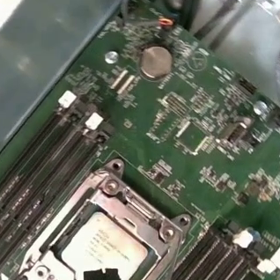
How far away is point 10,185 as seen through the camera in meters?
0.21

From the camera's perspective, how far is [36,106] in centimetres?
21.6

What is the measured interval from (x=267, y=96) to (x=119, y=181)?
11.9 cm

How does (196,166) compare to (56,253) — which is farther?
(196,166)

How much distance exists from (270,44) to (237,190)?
0.10m

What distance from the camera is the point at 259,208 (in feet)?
0.79

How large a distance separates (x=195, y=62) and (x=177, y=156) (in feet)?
0.20

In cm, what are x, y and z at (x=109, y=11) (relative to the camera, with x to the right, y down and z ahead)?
(-1.9, -8.0, 21.7)

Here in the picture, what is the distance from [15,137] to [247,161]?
15.0 cm

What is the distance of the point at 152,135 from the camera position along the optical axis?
0.23 m

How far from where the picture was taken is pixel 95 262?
21.3 cm

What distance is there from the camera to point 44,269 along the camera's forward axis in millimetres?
209

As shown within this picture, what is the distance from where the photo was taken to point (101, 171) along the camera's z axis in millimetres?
219

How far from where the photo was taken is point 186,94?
23.3cm

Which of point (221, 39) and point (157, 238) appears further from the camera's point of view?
point (221, 39)

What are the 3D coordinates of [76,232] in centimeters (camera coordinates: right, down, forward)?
(-4.0, 5.8, 21.4)

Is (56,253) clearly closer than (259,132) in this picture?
Yes
